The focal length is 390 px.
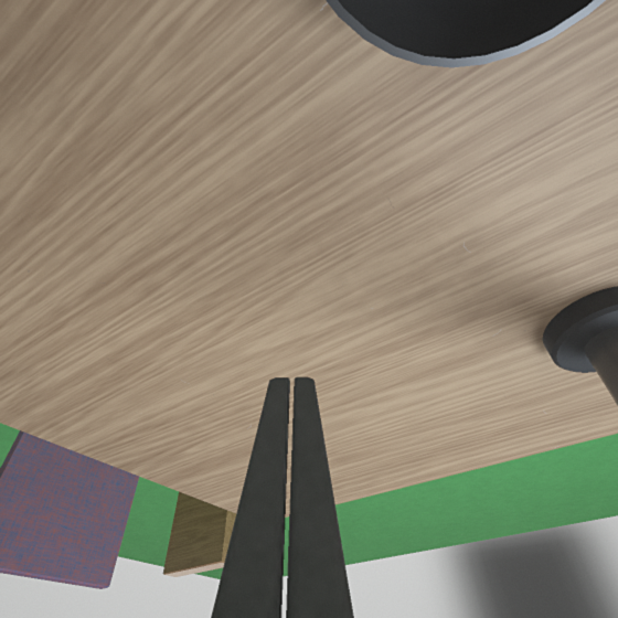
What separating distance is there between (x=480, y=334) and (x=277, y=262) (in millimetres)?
189

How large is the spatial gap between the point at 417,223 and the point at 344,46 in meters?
0.112

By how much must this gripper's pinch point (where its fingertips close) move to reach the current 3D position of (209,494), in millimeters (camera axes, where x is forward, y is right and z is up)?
(487, -145, -259)

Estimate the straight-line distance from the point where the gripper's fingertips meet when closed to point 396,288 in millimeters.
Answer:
211

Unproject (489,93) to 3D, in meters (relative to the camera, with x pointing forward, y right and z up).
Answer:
(0.202, 0.092, 0.110)

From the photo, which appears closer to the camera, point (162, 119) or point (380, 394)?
point (162, 119)

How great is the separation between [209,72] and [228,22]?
2.3 centimetres

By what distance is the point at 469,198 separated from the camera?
0.245m

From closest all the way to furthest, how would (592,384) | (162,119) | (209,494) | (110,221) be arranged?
(162,119)
(110,221)
(592,384)
(209,494)

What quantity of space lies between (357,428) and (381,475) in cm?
14.4

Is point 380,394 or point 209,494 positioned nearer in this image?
point 380,394

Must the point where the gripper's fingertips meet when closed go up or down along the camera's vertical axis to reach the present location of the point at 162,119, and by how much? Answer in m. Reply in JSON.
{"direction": "up", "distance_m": 0.118}

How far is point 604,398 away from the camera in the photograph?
1.382ft

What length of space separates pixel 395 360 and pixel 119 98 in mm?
284

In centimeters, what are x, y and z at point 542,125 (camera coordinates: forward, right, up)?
(21.4, 12.7, 10.0)

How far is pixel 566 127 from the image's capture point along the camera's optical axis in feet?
0.707

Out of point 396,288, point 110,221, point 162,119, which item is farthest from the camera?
point 396,288

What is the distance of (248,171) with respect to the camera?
0.229 metres

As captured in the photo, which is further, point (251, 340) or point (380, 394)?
point (380, 394)

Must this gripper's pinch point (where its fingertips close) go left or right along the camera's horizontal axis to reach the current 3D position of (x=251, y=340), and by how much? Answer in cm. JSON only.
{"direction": "left", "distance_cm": 4.5}

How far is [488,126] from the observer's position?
21.4cm

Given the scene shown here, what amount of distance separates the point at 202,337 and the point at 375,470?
340mm

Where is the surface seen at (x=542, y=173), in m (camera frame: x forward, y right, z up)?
(0.235, 0.139, 0.080)

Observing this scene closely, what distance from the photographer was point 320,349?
348mm

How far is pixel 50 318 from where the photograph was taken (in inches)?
12.24

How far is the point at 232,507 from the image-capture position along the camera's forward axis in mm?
629

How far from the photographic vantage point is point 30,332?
0.322 m
